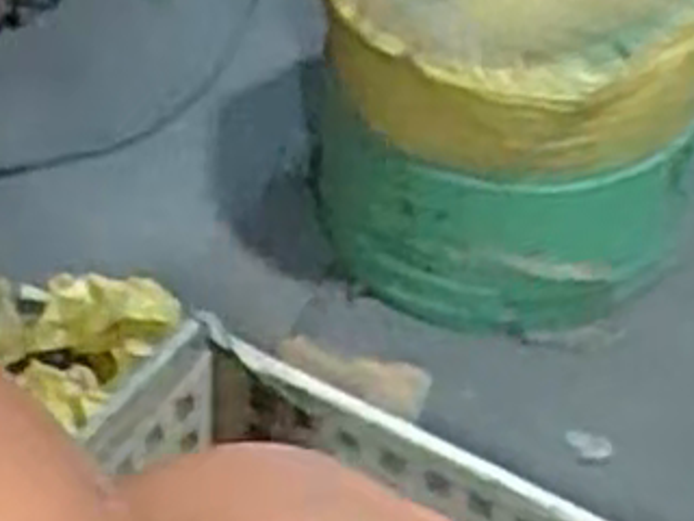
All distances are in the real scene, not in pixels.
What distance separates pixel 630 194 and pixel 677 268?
0.098 meters

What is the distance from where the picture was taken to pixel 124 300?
0.930 meters

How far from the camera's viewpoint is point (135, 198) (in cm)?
112.9

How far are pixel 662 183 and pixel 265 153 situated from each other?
370mm

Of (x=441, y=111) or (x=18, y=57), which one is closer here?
(x=441, y=111)

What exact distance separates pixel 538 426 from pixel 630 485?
67 millimetres

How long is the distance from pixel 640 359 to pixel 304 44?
18.12 inches

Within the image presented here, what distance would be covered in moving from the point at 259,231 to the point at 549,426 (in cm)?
33.3

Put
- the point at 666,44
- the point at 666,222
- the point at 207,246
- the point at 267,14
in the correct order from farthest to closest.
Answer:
the point at 267,14 > the point at 207,246 > the point at 666,222 > the point at 666,44

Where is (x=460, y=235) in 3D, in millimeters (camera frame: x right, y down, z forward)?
(69, -15, 911)

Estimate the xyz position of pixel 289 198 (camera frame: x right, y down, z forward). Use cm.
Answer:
(-4.2, -4.6, 113.0)

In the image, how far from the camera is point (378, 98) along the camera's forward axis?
0.920 meters

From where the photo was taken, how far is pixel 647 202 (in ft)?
2.987

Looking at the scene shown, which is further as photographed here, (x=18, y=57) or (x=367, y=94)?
(x=18, y=57)

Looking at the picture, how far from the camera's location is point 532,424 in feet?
2.948

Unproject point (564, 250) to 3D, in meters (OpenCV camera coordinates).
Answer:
(0.133, -0.006, 0.923)

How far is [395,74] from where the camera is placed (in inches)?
34.60

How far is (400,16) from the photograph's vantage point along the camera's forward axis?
89.2 centimetres

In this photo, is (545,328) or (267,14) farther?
(267,14)

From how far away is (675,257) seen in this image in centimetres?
96.4

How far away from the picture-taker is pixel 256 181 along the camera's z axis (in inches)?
45.83

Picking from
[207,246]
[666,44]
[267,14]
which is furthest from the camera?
[267,14]

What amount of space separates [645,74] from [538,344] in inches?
7.57
